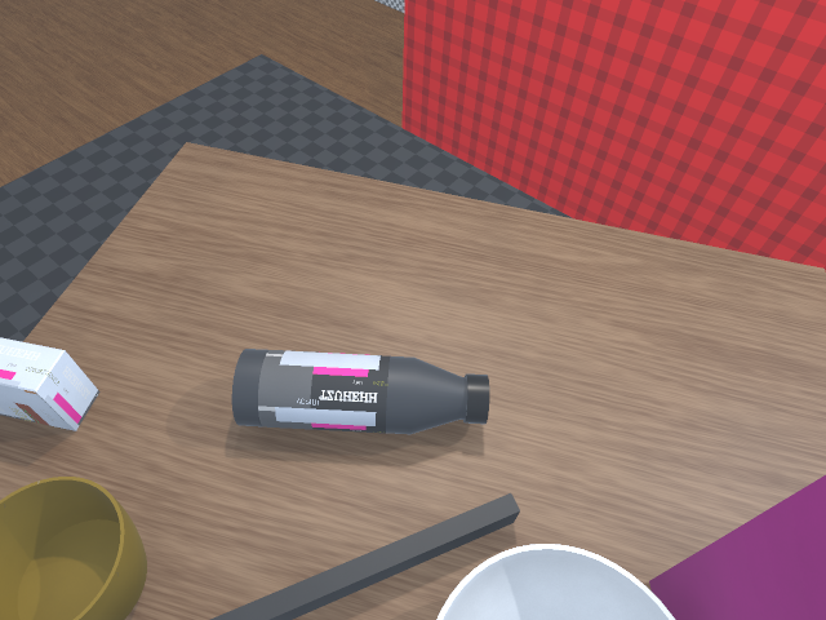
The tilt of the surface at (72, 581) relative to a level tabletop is 0°.
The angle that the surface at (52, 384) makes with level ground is 90°.
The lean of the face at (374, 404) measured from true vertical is 45°.
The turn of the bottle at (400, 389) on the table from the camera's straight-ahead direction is 90°.
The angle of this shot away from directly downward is 37°.
